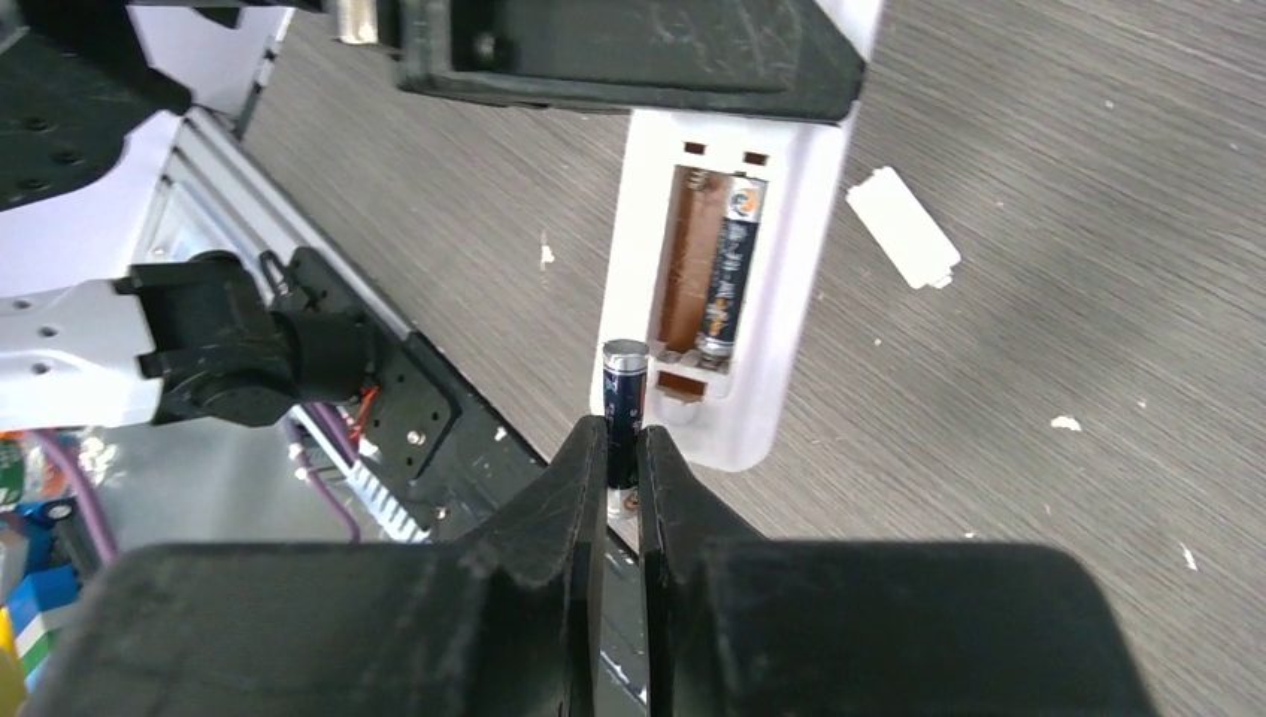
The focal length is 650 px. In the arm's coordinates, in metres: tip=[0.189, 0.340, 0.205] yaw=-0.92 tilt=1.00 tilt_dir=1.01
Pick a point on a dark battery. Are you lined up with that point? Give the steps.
Dark battery: at (745, 200)
Going straight down, the gripper lands at: (816, 405)
Error right in the image ≈ 0.028 m, after correcting for the viewing angle (in raw pixels, the point is left of the landing spot)
Error up in the image ≈ 0.052 m
Image right, in the arm's axes = (cos(yaw), sin(yaw)) = (cos(-0.92), sin(-0.92)) = (0.606, -0.796)
Image up, in the arm's axes = (-sin(yaw), cos(yaw)) = (0.796, 0.606)
Move = error right · image right + error up · image up = 0.028 · (0.606, -0.796) + 0.052 · (0.796, 0.606) = (0.058, 0.009) m
New position = tip + move = (0.189, 0.340) + (0.058, 0.009) = (0.247, 0.349) m
Length of the move = √(0.058² + 0.009²) = 0.059 m
Lined up (within 0.02 m)? 0.059 ≥ 0.02, so no
